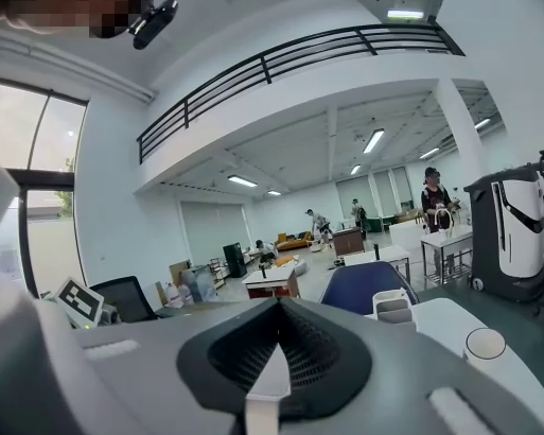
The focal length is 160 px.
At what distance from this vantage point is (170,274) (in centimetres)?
307.3

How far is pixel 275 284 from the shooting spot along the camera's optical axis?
1.768 meters

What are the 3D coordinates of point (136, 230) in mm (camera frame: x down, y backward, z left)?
(252, -2629, 2669)

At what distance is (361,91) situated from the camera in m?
1.395

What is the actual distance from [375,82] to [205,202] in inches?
186.32

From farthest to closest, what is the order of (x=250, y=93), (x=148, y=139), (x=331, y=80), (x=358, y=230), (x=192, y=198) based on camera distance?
(x=192, y=198)
(x=358, y=230)
(x=148, y=139)
(x=250, y=93)
(x=331, y=80)

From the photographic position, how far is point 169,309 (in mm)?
2553

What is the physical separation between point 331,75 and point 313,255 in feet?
15.046

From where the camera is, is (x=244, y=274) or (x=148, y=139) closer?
(x=148, y=139)

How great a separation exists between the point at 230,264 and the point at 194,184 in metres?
2.504

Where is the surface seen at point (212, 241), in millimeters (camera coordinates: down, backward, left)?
(709, -4614, 1777)

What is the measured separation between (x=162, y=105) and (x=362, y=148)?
480.9cm

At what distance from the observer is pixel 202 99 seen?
222.9 centimetres

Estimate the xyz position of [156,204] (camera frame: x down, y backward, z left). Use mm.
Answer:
(-299, -3160, 2582)

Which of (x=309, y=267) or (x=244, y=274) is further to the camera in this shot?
(x=244, y=274)

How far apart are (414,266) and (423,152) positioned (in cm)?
425.8

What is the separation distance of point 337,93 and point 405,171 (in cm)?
496.7

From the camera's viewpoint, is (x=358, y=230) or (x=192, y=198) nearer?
(x=358, y=230)

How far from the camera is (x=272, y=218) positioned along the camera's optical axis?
20.832 ft

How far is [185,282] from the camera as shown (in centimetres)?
312.7

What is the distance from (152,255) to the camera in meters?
2.821

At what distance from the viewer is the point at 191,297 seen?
293.1cm

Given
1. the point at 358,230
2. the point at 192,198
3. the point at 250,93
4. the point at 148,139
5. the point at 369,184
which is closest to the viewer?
the point at 250,93
